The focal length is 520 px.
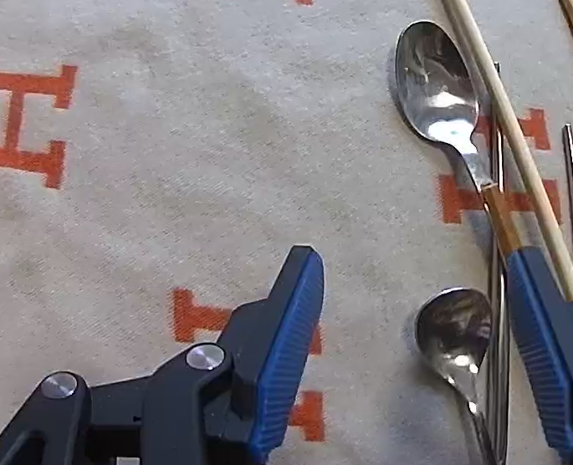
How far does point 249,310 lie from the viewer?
0.105m

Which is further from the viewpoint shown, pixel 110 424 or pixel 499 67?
pixel 499 67

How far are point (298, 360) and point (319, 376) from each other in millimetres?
56

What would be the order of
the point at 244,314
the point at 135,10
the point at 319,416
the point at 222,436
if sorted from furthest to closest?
the point at 135,10, the point at 319,416, the point at 244,314, the point at 222,436

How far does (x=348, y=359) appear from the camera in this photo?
156mm

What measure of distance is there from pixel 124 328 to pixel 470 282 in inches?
4.40

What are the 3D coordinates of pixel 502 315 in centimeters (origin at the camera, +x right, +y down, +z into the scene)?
(6.8, 2.9, 15.7)

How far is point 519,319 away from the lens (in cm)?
10.3

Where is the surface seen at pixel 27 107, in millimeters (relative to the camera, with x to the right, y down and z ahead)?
(-96, -38, 166)

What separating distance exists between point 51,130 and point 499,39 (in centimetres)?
17.1

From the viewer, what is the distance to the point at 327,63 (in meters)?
0.172

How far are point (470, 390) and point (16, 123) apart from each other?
6.99 inches

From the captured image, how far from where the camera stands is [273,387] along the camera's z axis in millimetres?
88

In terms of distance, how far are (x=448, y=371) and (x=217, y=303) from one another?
2.89 inches

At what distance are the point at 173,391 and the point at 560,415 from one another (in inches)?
2.46

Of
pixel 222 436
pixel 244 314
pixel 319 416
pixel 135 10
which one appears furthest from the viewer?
pixel 135 10

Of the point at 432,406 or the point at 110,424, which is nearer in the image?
the point at 110,424

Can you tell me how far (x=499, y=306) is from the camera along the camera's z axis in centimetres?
15.7

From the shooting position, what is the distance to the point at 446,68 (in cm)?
16.4

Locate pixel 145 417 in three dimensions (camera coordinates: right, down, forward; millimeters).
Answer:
(-23, 30, 76)

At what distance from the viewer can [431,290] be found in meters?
0.160

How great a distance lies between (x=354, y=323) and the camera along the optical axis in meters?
0.158
